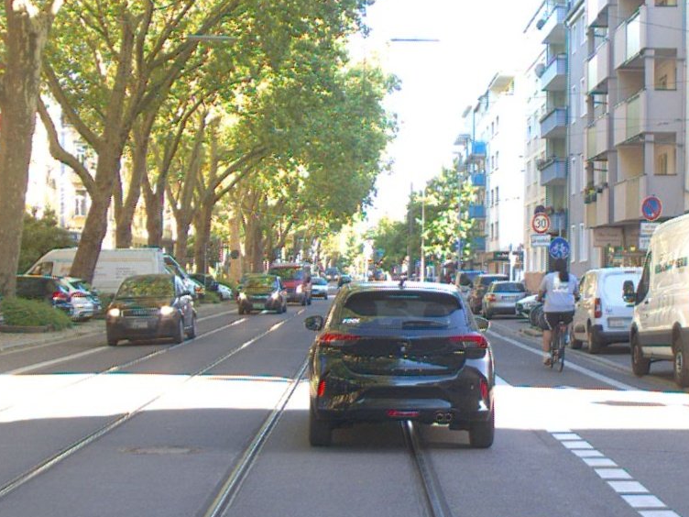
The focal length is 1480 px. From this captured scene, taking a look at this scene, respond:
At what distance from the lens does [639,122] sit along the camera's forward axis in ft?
168

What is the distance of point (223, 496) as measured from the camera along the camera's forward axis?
413 inches

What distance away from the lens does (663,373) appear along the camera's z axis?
2498cm

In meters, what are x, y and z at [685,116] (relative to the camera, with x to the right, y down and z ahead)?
(11.82, -4.68, 50.65)

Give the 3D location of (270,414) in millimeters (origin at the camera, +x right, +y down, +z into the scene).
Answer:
(-814, 1663, 16534)

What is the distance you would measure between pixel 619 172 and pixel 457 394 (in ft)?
147

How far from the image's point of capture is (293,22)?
165 ft

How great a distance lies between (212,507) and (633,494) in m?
3.12

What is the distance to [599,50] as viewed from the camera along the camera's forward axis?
6007 centimetres

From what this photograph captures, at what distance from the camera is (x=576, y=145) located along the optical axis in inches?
2961

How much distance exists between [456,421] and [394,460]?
0.78 meters

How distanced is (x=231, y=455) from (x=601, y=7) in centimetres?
4945

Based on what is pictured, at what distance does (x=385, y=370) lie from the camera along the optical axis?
12.7 m

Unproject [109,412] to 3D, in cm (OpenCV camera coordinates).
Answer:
(-260, 163, 1660)

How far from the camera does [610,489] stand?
11.0 m

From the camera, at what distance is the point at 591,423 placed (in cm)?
1575
